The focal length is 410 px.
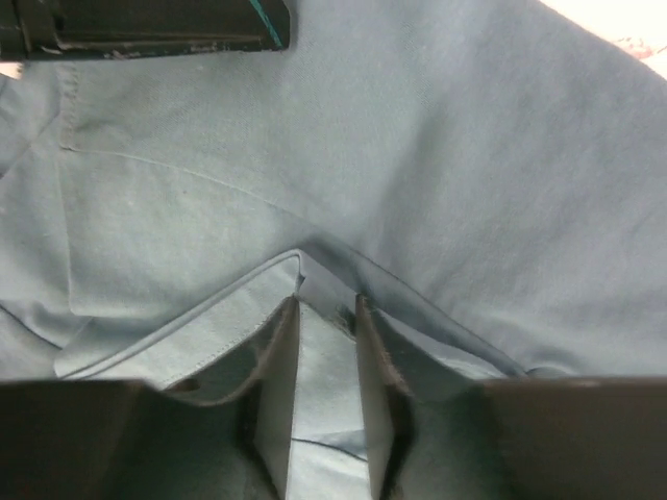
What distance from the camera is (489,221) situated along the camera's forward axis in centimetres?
16.2

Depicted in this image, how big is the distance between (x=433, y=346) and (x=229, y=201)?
0.105 m

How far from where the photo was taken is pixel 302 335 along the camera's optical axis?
0.534ft

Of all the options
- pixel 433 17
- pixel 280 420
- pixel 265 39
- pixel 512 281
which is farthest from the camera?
pixel 512 281

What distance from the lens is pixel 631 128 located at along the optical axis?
149 mm

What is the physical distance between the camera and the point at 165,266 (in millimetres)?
183

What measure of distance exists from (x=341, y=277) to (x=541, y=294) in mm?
83

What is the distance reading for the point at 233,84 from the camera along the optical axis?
0.522 feet

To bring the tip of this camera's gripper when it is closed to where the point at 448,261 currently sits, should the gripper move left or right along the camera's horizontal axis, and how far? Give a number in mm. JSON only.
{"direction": "right", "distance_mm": 50}

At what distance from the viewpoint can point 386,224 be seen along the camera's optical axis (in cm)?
16.7

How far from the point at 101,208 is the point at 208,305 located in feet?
0.208

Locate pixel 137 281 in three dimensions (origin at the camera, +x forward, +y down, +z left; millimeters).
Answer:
(187, 14, 90)

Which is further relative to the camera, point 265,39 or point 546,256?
point 546,256

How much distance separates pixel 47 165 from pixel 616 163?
0.233 metres

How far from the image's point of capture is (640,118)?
14.7cm

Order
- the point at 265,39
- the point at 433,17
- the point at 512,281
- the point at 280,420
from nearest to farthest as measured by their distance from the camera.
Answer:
the point at 280,420 < the point at 265,39 < the point at 433,17 < the point at 512,281

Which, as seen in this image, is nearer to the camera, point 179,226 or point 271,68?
point 271,68

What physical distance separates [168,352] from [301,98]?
123mm

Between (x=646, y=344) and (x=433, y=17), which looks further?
(x=646, y=344)

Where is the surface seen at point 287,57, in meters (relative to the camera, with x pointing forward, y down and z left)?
(0.154, -0.074, 0.017)

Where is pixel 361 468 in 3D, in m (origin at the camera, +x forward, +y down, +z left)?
(0.199, 0.107, -0.014)

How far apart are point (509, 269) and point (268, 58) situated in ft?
0.416

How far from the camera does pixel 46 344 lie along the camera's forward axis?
20.2 cm

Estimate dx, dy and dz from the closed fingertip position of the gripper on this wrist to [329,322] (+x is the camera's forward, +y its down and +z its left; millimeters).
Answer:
(10, 7, -1)

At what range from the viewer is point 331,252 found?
0.173m

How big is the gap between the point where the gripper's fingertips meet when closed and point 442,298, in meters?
0.054

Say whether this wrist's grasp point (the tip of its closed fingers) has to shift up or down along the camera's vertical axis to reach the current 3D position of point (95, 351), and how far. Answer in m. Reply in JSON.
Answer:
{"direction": "down", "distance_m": 0.026}
